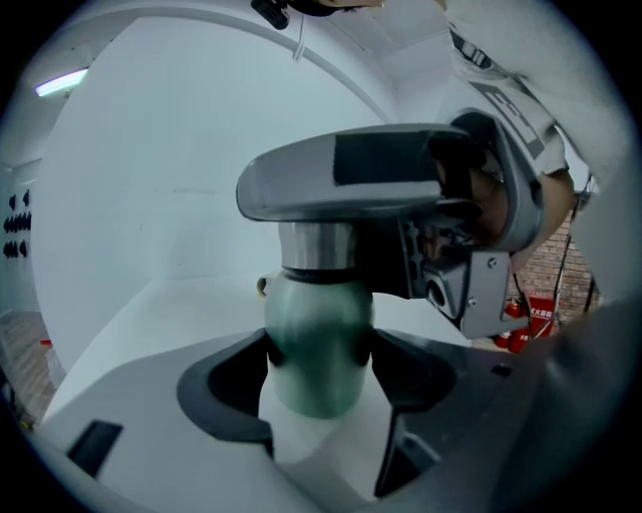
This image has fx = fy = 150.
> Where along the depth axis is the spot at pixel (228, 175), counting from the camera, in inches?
Close to 18 inches.
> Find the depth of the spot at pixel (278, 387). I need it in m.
It's 0.08 meters away.
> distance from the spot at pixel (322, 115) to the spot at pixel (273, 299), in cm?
Somewhere around 105 centimeters.
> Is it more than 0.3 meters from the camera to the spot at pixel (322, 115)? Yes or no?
yes
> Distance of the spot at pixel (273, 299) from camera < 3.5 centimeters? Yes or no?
no
